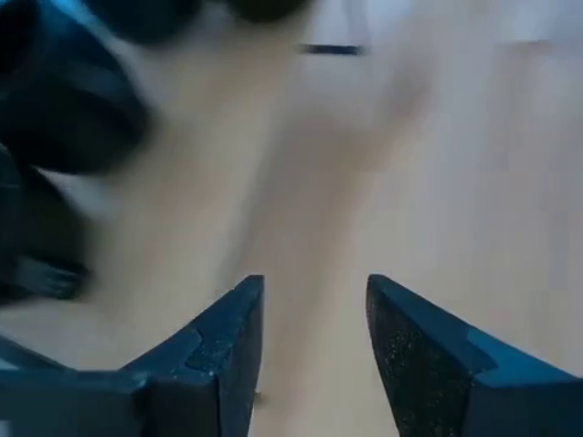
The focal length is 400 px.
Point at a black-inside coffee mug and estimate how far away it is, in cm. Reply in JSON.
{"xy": [41, 85], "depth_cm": 23.4}
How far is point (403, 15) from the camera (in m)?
0.47
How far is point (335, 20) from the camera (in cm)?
49.8
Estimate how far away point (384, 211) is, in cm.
39.8
